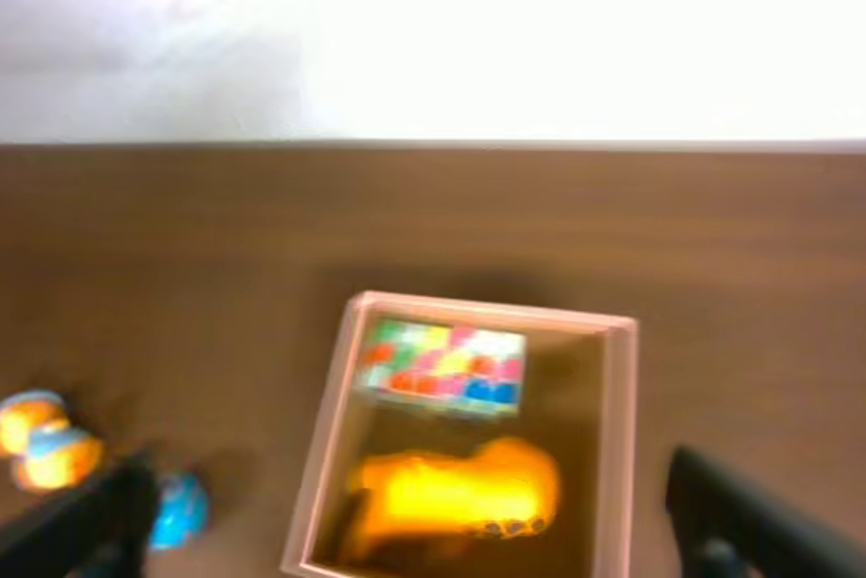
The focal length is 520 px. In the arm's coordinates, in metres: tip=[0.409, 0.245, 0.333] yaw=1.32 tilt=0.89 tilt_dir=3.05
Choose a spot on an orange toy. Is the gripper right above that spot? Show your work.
Orange toy: at (486, 496)
Spot straight below the gripper: (482, 520)
Offset right in the image ≈ 0.004 m
Offset up in the image ≈ 0.014 m
Image right, in the arm's axes = (cos(yaw), sin(yaw)) = (cos(1.32), sin(1.32)) = (0.248, 0.969)
Image up, in the arm's axes = (-sin(yaw), cos(yaw)) = (-0.969, 0.248)
Move = offset right * image right + offset up * image up = 0.004 * (0.248, 0.969) + 0.014 * (-0.969, 0.248) = (-0.013, 0.007) m
Target = tip + move = (0.409, 0.245) + (-0.013, 0.007) = (0.396, 0.252) m
Distance to move = sqrt((-0.013)^2 + 0.007^2) = 0.015 m
Lined up (within 0.02 m)? 0.015 < 0.02, so yes
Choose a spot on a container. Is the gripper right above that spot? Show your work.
Container: at (574, 418)
Spot straight below the gripper: (482, 520)
Offset right in the image ≈ 0.075 m
Offset up in the image ≈ 0.076 m
Image right, in the arm's axes = (cos(yaw), sin(yaw)) = (cos(1.32), sin(1.32)) = (0.248, 0.969)
Image up, in the arm's axes = (-sin(yaw), cos(yaw)) = (-0.969, 0.248)
Move = offset right * image right + offset up * image up = 0.075 * (0.248, 0.969) + 0.076 * (-0.969, 0.248) = (-0.055, 0.092) m
Target = tip + move = (0.409, 0.245) + (-0.055, 0.092) = (0.354, 0.337) m
Distance to move = sqrt((-0.055)^2 + 0.092^2) = 0.107 m
Lined up (within 0.02 m)? 0.107 >= 0.02, so no
